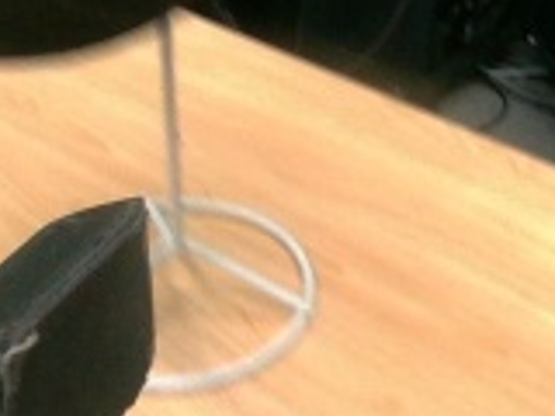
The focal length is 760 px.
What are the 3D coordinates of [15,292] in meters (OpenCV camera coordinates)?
(-0.024, 0.008, 0.074)

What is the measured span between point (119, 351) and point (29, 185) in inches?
15.13

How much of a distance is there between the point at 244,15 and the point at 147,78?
1.267 meters

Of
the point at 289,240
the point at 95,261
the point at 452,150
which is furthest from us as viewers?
the point at 452,150

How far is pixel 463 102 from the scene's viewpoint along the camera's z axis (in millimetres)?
1897

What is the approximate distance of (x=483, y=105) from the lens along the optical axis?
1880mm

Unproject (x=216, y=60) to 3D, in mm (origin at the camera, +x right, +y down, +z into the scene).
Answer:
(-45, -116, 605)

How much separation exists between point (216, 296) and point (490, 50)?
1803mm

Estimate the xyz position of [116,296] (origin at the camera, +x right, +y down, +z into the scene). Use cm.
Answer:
(-1.8, 1.0, 8.7)

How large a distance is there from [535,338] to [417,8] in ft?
4.669

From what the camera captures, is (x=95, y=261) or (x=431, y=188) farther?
(x=431, y=188)

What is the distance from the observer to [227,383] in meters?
0.334

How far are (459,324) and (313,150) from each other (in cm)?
17.5

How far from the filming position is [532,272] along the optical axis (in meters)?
0.409

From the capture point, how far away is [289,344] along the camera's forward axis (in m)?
0.355

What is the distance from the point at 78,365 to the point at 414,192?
1.329ft

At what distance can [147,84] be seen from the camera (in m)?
0.566

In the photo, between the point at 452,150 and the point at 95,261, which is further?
the point at 452,150

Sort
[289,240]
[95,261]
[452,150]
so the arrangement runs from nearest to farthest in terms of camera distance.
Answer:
[95,261], [289,240], [452,150]

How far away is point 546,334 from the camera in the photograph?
0.368 meters

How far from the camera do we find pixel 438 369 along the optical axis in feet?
1.135

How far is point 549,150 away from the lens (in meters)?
1.711
